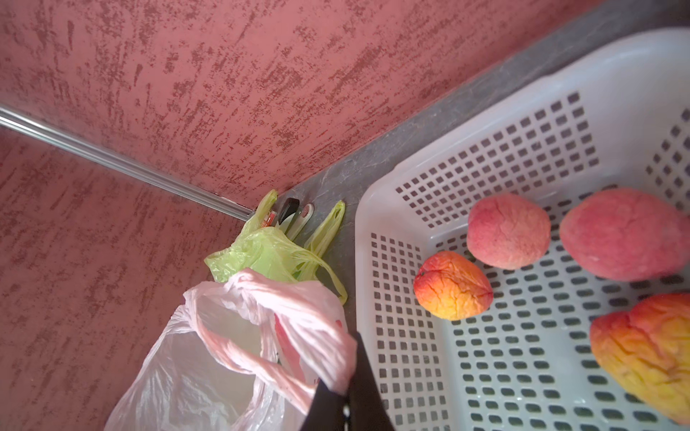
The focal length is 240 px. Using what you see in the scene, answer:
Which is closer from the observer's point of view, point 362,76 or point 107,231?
point 362,76

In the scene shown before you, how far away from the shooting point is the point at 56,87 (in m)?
0.48

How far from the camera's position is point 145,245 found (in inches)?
26.83

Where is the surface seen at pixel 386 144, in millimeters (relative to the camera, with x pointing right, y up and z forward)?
(88, 119, 461)

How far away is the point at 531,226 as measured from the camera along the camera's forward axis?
0.20 meters

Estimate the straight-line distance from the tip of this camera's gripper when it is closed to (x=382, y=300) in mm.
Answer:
161

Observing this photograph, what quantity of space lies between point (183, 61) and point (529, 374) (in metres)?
0.59

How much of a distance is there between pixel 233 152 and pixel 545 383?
0.66m

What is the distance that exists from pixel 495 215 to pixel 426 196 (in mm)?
77

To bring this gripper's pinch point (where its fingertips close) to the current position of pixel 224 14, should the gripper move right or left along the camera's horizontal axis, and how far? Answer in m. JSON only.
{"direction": "left", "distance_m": 0.163}

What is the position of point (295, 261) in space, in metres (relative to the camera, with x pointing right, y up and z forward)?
(-0.085, -0.089, 0.456)

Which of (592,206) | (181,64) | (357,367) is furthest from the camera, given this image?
(181,64)

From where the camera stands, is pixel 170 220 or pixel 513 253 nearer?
pixel 513 253

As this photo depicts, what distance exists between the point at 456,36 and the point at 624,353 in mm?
360

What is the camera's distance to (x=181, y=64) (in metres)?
0.41

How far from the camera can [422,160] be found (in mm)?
248

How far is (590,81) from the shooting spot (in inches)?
6.82

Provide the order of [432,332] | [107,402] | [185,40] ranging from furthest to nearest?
1. [107,402]
2. [185,40]
3. [432,332]

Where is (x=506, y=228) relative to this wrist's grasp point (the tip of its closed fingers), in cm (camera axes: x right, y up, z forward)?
(14.0, 3.7, 11.1)

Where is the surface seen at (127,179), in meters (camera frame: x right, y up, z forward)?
(-0.609, 0.084, 0.688)

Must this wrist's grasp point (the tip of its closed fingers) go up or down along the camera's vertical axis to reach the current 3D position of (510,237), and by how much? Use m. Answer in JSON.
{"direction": "up", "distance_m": 0.029}

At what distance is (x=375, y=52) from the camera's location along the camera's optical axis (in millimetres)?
365

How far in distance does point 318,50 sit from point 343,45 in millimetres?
39

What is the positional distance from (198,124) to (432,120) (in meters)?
0.49

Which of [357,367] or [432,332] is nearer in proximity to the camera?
[357,367]

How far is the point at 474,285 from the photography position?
8.84 inches

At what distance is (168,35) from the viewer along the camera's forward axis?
371mm
